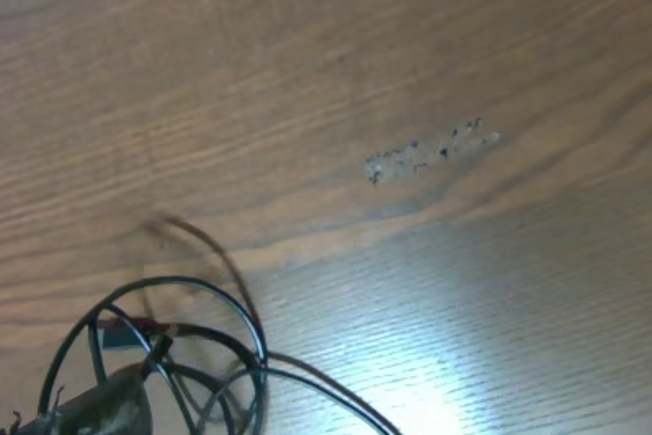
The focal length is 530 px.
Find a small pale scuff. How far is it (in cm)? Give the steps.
Pixel: (430, 151)
Edge pixels: (364, 174), (483, 132)
Apparent size = √((483 - 364)² + (174 - 132)²) = 126 px
Physical size ≈ 7.4 cm
Distance from the camera = focal length × physical size / apparent size = 530 × 7.4 / 126 = 31.1 cm
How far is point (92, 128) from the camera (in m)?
0.331
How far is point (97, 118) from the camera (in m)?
0.329
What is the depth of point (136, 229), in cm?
33.9
